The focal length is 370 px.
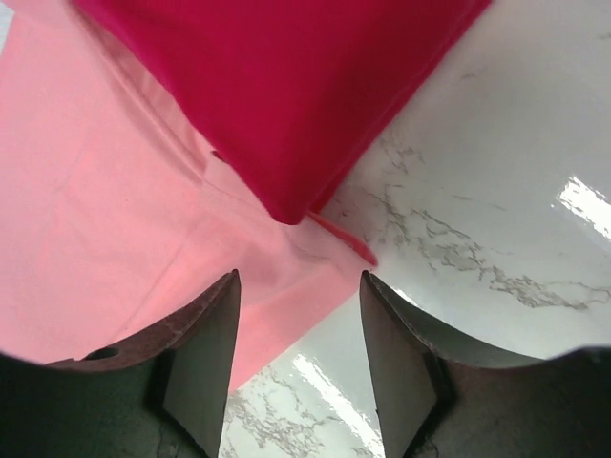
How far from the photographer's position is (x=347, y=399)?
0.661 ft

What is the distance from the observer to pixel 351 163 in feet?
0.583

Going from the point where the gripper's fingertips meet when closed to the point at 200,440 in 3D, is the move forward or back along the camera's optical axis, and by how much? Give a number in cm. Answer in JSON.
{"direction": "back", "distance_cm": 5.7}

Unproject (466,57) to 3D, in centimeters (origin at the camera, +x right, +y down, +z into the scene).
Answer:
(6.5, -6.9, 14.9)

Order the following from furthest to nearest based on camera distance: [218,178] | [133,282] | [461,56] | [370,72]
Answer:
[133,282], [218,178], [461,56], [370,72]

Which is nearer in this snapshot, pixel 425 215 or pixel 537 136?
pixel 537 136

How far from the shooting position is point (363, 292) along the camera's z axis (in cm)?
14.3

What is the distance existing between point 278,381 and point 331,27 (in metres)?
0.188

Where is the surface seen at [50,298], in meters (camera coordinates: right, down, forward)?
(-0.230, 0.062, 0.335)

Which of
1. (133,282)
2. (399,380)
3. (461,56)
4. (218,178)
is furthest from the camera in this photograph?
(133,282)

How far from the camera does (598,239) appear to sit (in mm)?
138

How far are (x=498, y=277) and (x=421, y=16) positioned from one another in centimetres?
10.6

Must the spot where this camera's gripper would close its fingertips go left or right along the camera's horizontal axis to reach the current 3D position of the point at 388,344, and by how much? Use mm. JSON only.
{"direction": "right", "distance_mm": 24}

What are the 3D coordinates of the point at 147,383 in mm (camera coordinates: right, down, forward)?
(-26, 25, 61)

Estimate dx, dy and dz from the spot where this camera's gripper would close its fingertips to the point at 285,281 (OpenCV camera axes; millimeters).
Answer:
(-8, 8, 59)

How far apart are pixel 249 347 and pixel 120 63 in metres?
0.202

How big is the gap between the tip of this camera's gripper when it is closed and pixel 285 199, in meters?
0.033

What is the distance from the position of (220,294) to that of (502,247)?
0.115 meters

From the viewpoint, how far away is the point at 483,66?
14.6 centimetres

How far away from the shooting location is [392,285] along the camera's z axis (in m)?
0.179

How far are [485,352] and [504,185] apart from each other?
99 mm

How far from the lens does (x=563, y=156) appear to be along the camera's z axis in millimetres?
139

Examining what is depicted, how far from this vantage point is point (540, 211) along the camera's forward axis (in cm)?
14.5

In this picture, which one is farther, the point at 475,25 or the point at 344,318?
the point at 344,318

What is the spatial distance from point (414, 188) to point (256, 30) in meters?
0.092

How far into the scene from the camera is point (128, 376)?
55 mm
